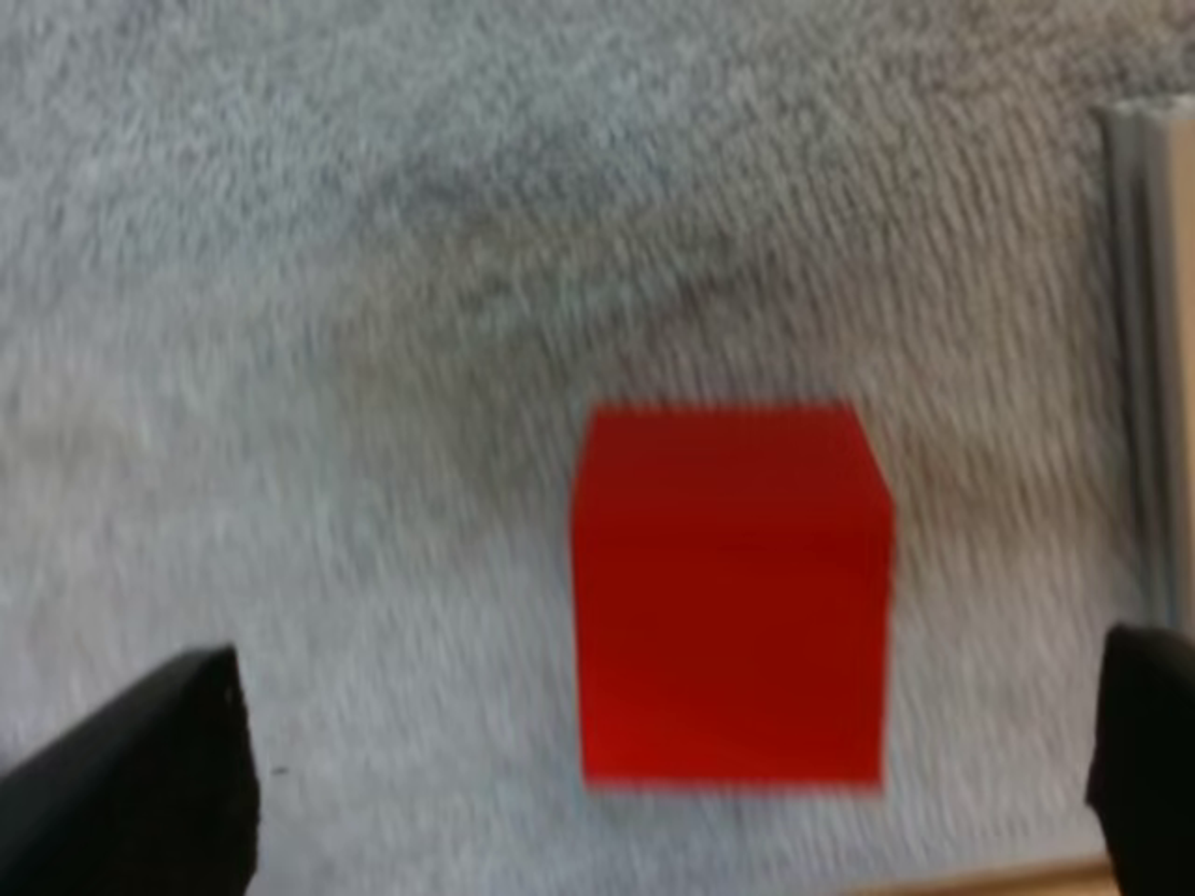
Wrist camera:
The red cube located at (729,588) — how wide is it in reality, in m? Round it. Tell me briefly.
0.04 m, roughly.
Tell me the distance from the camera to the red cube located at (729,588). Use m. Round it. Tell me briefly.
Roughly 0.13 m from the viewpoint.
